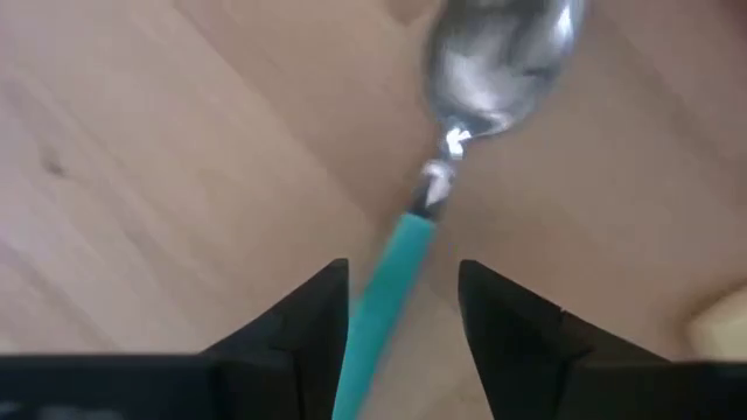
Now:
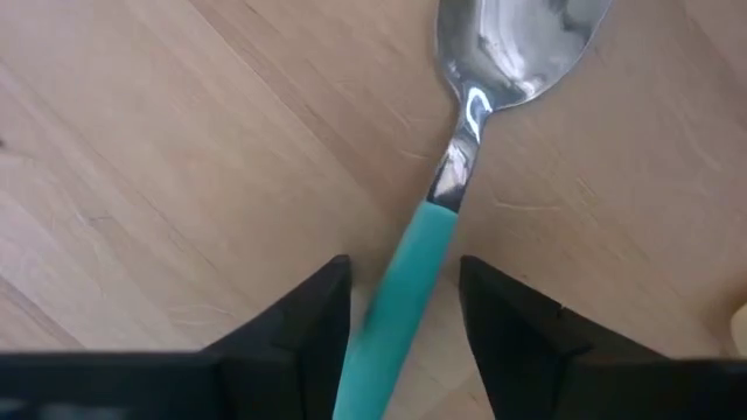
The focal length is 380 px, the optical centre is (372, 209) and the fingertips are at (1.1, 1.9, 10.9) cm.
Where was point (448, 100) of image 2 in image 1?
[431, 129]
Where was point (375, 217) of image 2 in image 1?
[364, 226]
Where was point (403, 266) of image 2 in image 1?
[387, 269]
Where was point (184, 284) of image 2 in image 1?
[203, 290]
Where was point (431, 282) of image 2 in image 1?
[410, 283]
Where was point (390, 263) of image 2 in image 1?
[377, 266]
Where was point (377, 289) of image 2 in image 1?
[366, 288]
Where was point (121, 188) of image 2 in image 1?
[154, 206]
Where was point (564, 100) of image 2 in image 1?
[535, 130]
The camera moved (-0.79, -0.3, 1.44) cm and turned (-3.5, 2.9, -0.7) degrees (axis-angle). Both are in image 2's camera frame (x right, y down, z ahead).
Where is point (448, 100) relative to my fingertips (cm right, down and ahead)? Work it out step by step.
Match in image 1: (431, 129)
Lens distortion: small
Without the rotation = (431, 129) rotated by (3.5, -2.9, 0.7) degrees = (413, 106)
Parallax in x = 413 − 448 = -35 px
Pixels from centre = 413 − 372 = 41 px
Depth = (focal length × move right − pixels from centre × move ahead) ÷ parallax = (380 × (-0.79) − 41 × 1.44) ÷ (-35) = (-300.2 − 59.04) ÷ (-35) = -359.24 ÷ (-35) = 10.3 cm
Right of the camera = (x − centre x) × depth ÷ focal length = (448 − 372) × 10.3 ÷ 380 = 2.1 cm
Down from the camera = (y − centre y) × depth ÷ focal length = (100 − 209) × 10.3 ÷ 380 = -3.0 cm
From the fingertips = (right, down, depth) − fingertips = (2.1, -3.0, 10.3) − (1.1, 1.9, 10.9) = (1.0, -4.9, -0.6) cm
Would the fingertips close on that exact spot? no
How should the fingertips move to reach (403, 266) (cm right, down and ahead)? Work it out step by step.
Match in image 1: (387, 269)
Lens distortion: small
Without the rotation = (387, 269) rotated by (3.5, -2.9, 0.7) degrees = (367, 245)
Parallax in x = 367 − 403 = -36 px
Pixels from centre = 367 − 372 = -5 px
Depth = (focal length × move right − pixels from centre × move ahead) ÷ parallax = (380 × (-0.79) − (-5) × 1.44) ÷ (-36) = (-300.2 − (-7.2)) ÷ (-36) = -293 ÷ (-36) = 8.1 cm
Right of the camera = (x − centre x) × depth ÷ focal length = (403 − 372) × 8.1 ÷ 380 = 0.7 cm
Down from the camera = (y − centre y) × depth ÷ focal length = (266 − 209) × 8.1 ÷ 380 = 1.2 cm
From the fingertips = (right, down, depth) − fingertips = (0.7, 1.2, 8.1) − (1.1, 1.9, 10.9) = (-0.4, -0.7, -2.8) cm
Would the fingertips close on that exact spot? maybe
